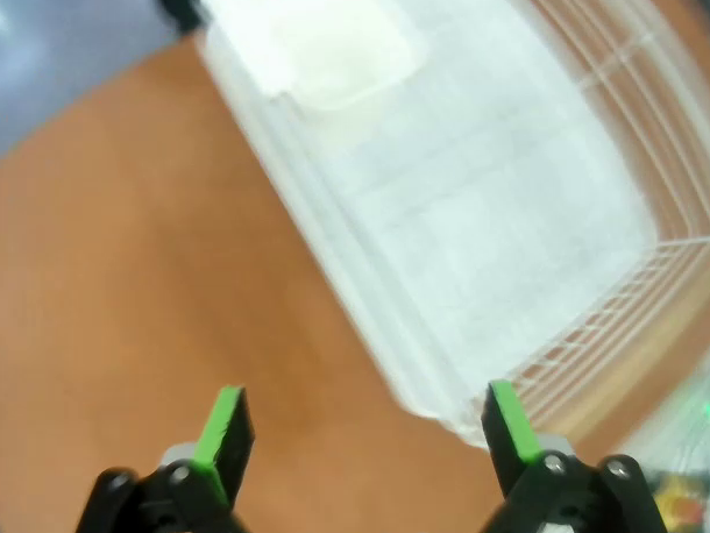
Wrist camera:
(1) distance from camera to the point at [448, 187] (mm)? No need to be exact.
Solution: 363
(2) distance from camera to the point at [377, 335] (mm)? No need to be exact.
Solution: 338
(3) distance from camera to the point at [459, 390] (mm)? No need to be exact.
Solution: 344
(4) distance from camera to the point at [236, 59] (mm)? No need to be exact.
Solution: 342
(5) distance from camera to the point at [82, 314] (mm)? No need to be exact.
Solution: 309
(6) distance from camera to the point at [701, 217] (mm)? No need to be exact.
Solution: 418
